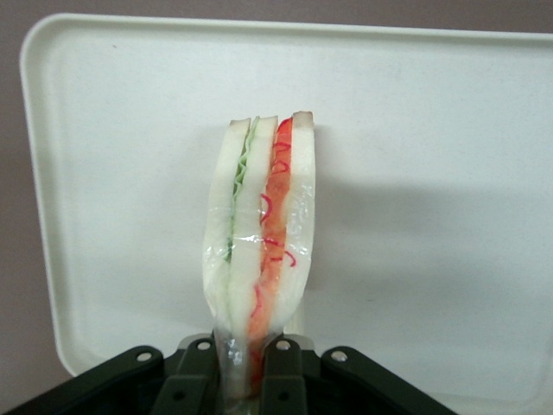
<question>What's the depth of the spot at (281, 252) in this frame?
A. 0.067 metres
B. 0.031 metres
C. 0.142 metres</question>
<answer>C</answer>
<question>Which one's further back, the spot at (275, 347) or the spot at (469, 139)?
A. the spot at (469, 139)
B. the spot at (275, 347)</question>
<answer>A</answer>
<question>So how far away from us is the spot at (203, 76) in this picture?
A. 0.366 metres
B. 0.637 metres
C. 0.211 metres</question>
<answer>C</answer>
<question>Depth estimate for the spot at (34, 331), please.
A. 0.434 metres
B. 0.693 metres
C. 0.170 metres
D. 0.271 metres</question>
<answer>D</answer>
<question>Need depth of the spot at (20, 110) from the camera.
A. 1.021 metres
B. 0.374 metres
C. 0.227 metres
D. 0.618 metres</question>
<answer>C</answer>
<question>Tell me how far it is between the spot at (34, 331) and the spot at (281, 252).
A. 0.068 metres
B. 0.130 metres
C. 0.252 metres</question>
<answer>C</answer>
